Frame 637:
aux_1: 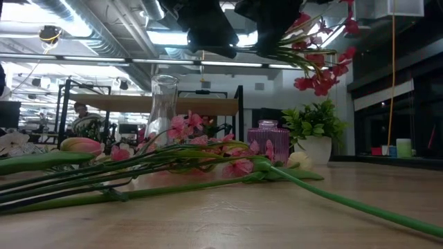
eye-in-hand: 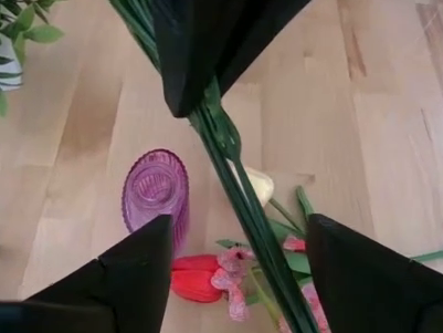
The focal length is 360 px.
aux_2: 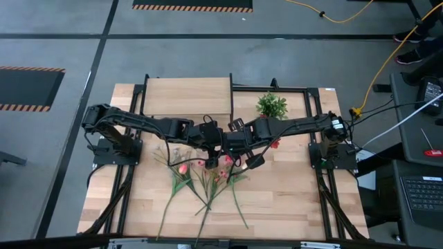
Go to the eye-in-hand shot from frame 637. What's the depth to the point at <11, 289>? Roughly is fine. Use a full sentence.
Seen from the camera, the point at <11, 289> lies at a depth of 27 cm.
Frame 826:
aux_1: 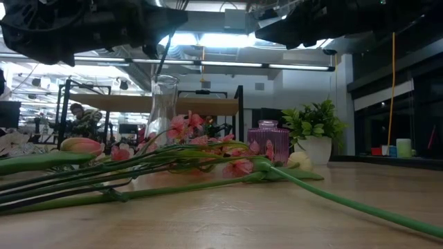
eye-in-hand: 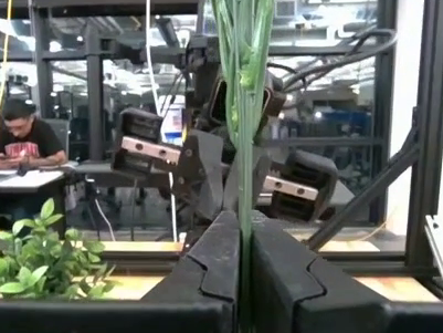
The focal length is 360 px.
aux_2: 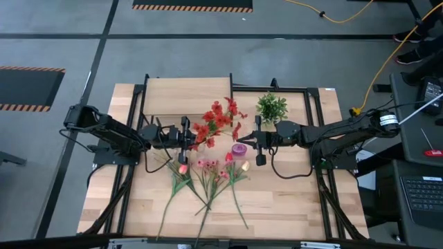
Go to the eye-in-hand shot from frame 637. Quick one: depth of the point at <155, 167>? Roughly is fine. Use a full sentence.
The estimated depth of the point at <155, 167> from the camera is 24 cm.
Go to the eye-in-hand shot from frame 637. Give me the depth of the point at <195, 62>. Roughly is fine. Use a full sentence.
The point at <195, 62> sits 10 cm from the camera.
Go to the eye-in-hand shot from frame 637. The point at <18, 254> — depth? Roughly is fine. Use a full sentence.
The z-distance from the camera to the point at <18, 254> is 28 cm.
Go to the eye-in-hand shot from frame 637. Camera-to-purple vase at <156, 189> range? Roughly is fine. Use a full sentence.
The purple vase at <156, 189> lies at roughly 23 cm from the camera.
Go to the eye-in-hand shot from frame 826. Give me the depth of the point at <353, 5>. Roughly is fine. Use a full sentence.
The point at <353, 5> sits 365 cm from the camera.
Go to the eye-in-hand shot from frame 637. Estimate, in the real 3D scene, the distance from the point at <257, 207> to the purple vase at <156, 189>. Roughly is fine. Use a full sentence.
The straight-line distance between the point at <257, 207> and the purple vase at <156, 189> is 12 cm.
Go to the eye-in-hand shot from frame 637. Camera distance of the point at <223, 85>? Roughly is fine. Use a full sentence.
The range from the camera to the point at <223, 85> is 12 cm.
